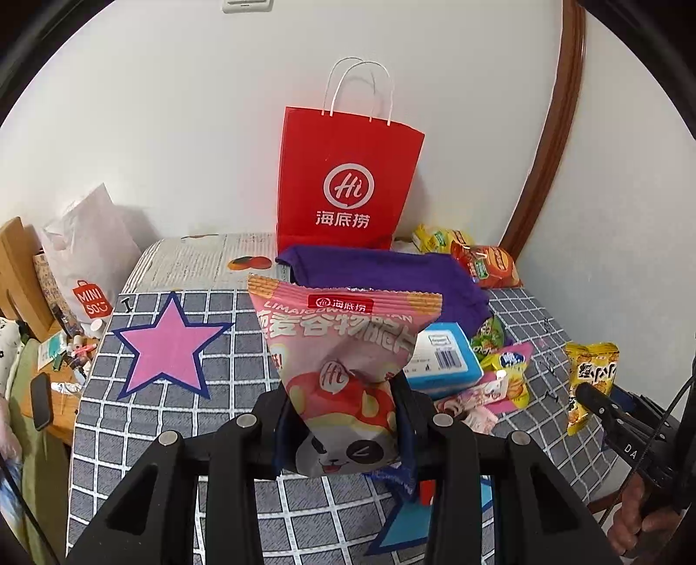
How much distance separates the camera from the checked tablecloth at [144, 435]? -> about 7.8 inches
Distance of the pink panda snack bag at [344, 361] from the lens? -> about 3.4 inches
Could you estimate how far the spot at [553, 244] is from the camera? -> about 23.1 inches
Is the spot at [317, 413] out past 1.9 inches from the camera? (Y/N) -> Y
